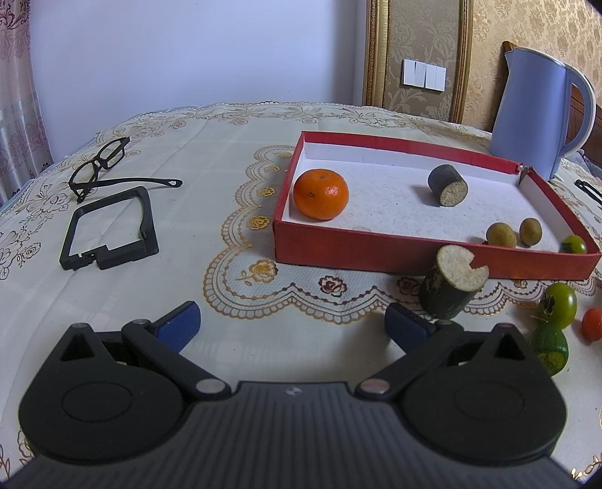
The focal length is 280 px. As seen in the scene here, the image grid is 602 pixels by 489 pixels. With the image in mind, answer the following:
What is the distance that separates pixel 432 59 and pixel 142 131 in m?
0.874

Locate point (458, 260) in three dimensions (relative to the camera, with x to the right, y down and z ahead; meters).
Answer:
(0.094, 0.013, 0.141)

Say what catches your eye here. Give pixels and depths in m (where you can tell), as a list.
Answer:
- green fruit (572,245)
- red tray (376,254): 0.167 m
- red tomato (592,324)

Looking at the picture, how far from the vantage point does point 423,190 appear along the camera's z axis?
26.5 centimetres

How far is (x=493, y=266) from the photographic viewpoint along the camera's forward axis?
0.525ft

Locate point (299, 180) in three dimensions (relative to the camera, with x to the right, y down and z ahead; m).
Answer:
(0.004, -0.045, 0.214)

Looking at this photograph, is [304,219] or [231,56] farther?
[231,56]

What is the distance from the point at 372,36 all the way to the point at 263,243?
790mm

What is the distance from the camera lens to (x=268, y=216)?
22.8 centimetres

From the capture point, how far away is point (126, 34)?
0.610 m

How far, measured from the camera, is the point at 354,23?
693 millimetres

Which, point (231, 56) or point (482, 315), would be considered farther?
point (231, 56)

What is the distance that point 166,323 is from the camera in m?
0.101

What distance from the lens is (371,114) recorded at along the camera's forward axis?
0.536m

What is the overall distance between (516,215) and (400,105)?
0.702 meters

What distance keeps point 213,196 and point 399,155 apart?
21.1cm

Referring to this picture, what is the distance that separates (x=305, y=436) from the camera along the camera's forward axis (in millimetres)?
45

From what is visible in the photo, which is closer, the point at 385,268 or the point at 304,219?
the point at 385,268
